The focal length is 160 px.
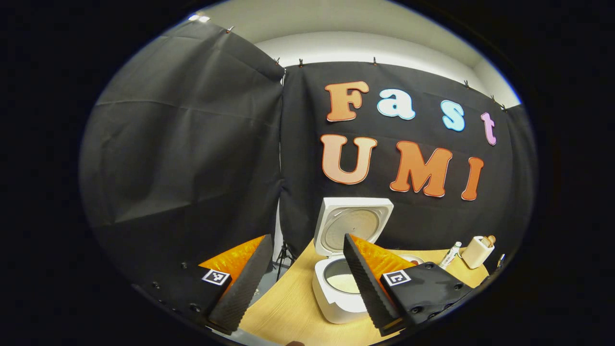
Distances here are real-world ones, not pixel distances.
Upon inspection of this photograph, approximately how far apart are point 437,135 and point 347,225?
0.749 meters

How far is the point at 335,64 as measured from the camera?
799mm

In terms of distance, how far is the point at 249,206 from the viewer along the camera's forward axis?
30.03 inches

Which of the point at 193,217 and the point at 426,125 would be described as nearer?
the point at 193,217

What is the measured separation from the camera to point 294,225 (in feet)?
3.536

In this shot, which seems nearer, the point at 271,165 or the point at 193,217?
the point at 193,217

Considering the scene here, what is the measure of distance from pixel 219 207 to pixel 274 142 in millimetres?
580

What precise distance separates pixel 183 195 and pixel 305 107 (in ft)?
3.054

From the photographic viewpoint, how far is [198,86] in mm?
393

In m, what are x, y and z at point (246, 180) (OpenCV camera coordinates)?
(-0.322, 0.040, 0.743)

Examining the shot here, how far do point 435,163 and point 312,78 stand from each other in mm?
993

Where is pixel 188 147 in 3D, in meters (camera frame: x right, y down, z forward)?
(-0.440, -0.109, 0.423)

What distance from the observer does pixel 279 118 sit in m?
1.005

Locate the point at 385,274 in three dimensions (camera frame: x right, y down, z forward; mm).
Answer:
(46, 69, 65)

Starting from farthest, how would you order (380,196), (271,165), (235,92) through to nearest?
(271,165) > (380,196) > (235,92)

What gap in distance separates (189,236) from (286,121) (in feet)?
3.161

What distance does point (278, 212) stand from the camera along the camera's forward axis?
3.564 ft

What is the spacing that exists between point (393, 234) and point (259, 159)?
0.920 metres

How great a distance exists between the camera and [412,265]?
0.072m

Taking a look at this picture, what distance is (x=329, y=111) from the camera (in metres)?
0.870

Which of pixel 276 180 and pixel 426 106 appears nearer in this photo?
pixel 426 106

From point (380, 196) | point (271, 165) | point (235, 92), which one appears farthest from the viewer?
point (271, 165)

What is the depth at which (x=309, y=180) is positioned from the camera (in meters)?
1.016
